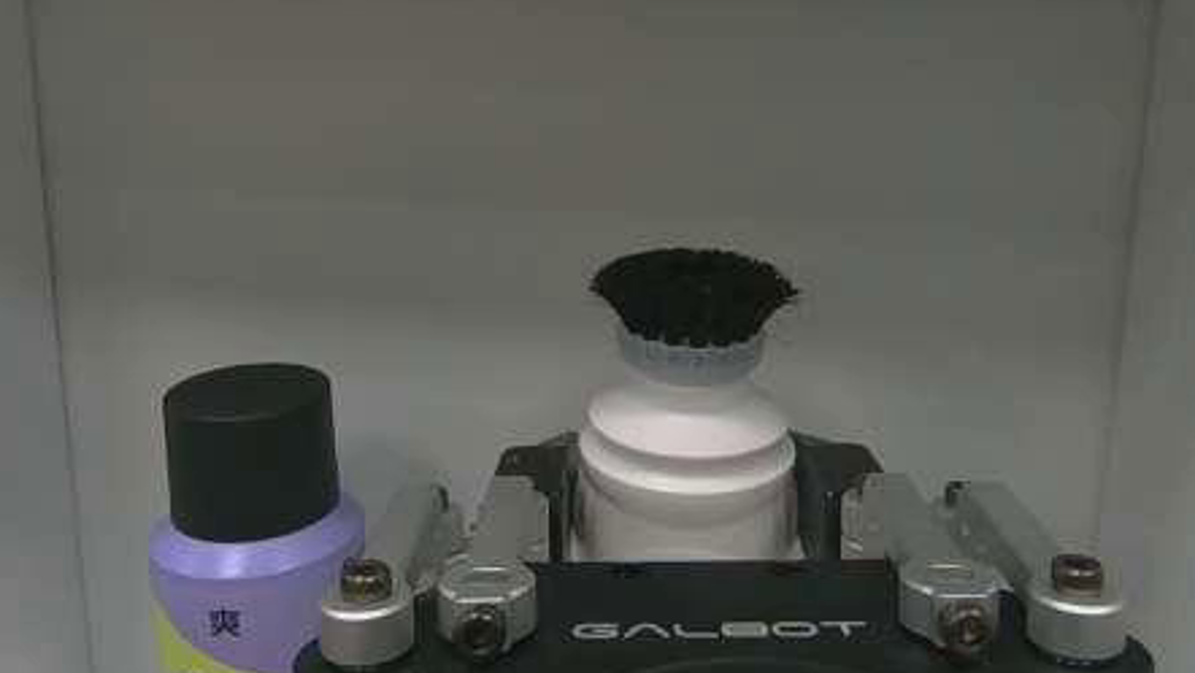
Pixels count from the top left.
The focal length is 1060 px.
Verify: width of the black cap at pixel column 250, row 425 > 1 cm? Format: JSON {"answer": true}
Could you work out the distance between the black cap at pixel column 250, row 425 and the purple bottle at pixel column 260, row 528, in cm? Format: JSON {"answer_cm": 2.2}
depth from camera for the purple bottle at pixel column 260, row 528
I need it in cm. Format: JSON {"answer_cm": 21.2}
